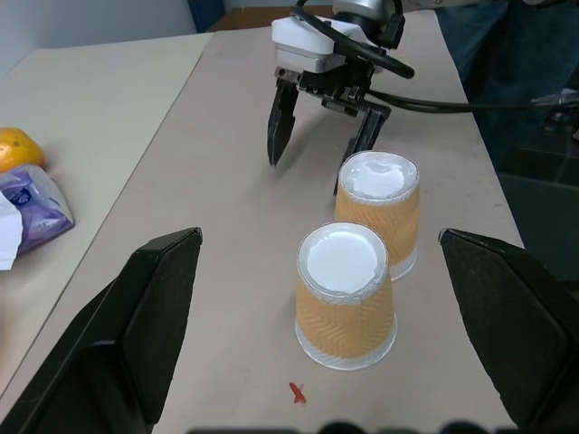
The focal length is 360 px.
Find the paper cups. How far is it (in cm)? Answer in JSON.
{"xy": [346, 299], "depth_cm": 18.7}
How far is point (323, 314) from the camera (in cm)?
20.0
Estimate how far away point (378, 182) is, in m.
0.23
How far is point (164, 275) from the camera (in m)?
0.07
